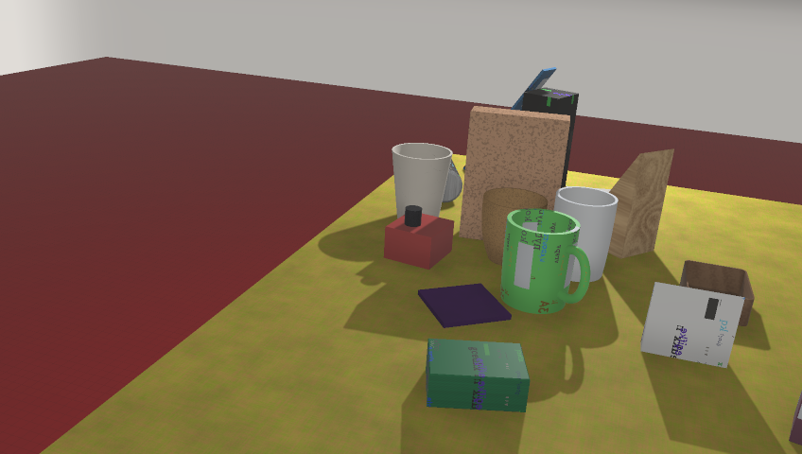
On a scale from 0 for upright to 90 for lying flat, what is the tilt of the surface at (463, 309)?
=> 90°.
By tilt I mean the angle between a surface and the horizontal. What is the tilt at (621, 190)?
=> 90°.
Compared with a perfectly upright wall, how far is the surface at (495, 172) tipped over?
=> 0°.
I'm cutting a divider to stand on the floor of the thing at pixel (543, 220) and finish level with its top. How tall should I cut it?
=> 9.2 centimetres.
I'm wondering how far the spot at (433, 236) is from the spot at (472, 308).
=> 12.4 centimetres.
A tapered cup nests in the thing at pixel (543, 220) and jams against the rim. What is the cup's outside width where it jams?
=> 6.9 centimetres.
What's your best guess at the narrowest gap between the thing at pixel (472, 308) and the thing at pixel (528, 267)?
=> 1.1 centimetres.
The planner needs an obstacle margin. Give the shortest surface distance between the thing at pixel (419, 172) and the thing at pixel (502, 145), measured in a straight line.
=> 2.7 centimetres.
